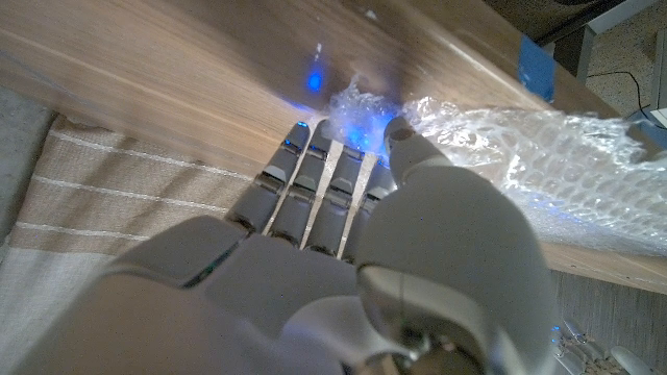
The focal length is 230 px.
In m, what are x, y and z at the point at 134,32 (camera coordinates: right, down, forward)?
(-0.104, -0.077, 0.119)

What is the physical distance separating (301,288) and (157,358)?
31 millimetres

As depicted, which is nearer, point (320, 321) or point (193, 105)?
point (320, 321)

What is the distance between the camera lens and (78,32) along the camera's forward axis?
132 millimetres

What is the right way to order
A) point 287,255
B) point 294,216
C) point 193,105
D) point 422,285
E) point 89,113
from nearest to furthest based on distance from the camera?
point 422,285 → point 287,255 → point 294,216 → point 193,105 → point 89,113

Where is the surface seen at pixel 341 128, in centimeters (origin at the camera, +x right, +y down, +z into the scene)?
(0.2, -3.3, 12.4)

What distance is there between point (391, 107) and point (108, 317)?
12.3 centimetres

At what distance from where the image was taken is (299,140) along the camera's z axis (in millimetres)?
127

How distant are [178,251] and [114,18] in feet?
0.407

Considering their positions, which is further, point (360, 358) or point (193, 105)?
point (193, 105)

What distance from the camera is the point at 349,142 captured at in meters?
0.128

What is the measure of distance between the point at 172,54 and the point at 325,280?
14.3 cm

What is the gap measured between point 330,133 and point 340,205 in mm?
40

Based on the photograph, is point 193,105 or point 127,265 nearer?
point 127,265

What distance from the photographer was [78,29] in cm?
12.9

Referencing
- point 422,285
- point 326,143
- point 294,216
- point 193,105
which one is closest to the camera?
point 422,285

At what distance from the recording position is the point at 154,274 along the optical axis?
5.6 cm

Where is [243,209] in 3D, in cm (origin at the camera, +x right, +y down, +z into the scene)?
(-3.8, 0.5, 9.3)

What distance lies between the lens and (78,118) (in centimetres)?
32.6

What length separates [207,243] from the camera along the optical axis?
0.218ft

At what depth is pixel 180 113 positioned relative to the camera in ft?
0.683

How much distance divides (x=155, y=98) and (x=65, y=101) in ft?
0.585

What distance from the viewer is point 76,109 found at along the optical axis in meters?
0.290
